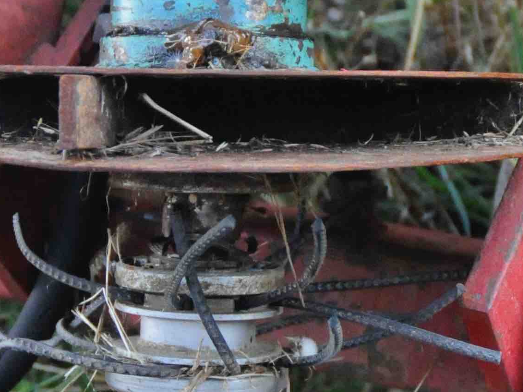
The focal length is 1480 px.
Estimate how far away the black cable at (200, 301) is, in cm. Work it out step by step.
Opposite edges: (229, 216), (230, 375)
Real span ≈ 7.3 cm
Apparent span = √((230 - 229)² + (375 - 216)²) = 159 px
Distance from the camera = focal length × real span / apparent span = 1480 × 7.3 / 159 = 67.9 cm
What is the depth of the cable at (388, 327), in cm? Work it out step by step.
Opposite edges: (278, 296), (500, 353)
Real span ≈ 10.8 cm
Apparent span = √((500 - 278)² + (353 - 296)²) = 229 px
Distance from the camera = focal length × real span / apparent span = 1480 × 10.8 / 229 = 69.8 cm
